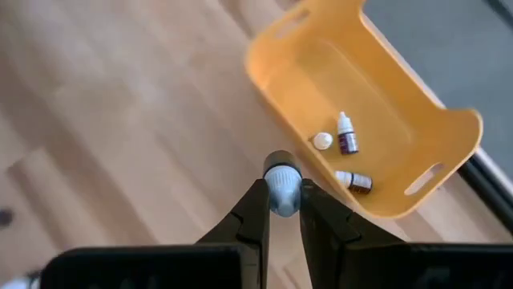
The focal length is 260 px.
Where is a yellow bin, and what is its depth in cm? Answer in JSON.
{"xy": [325, 69], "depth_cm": 31.1}
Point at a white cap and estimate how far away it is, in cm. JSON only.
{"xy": [345, 127], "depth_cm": 28.2}
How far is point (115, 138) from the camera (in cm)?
29.4
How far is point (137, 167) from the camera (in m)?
0.290
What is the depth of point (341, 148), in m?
0.287
